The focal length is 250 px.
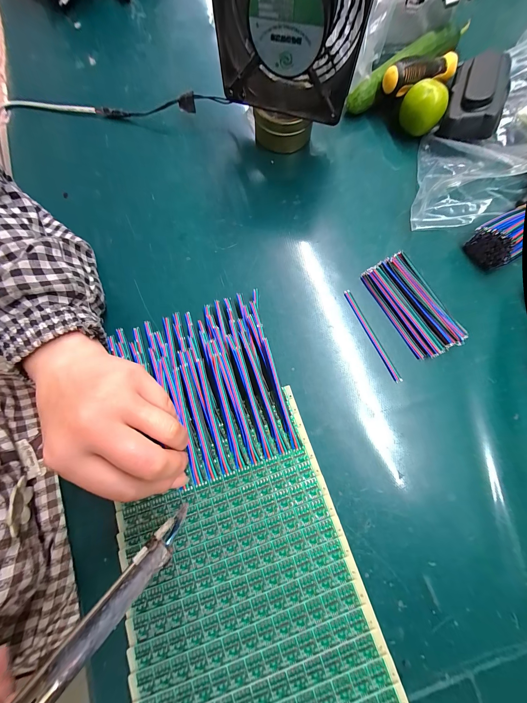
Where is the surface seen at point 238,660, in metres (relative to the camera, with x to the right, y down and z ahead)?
(-0.016, 0.202, 0.163)

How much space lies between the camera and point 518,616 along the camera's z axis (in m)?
0.189

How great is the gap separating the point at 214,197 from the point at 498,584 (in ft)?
1.414

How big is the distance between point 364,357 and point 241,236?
0.174 meters

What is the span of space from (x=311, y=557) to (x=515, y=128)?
44.2cm

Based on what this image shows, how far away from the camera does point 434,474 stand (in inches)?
8.32

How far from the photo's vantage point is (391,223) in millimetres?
265

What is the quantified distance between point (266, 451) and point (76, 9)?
0.607 metres

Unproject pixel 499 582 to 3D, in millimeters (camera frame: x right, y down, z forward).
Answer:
(184, 180, 194)

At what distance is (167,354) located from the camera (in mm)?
221

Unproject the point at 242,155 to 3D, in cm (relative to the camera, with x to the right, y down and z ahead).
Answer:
(-2.5, -23.1, 29.2)

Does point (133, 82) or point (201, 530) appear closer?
point (201, 530)

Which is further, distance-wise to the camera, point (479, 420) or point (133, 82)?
point (133, 82)

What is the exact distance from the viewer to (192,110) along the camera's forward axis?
282mm

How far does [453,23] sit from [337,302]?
0.346 metres

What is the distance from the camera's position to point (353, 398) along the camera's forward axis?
22.5 centimetres

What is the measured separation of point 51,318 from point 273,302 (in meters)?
0.179

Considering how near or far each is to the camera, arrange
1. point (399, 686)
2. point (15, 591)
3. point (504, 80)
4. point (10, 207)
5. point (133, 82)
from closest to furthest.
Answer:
point (399, 686)
point (15, 591)
point (10, 207)
point (504, 80)
point (133, 82)

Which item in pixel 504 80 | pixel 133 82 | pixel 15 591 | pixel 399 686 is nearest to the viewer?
pixel 399 686

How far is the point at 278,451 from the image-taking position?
207 mm

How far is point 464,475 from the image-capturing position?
0.689ft

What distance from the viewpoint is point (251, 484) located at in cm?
19.8

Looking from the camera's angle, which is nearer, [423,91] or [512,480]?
[512,480]
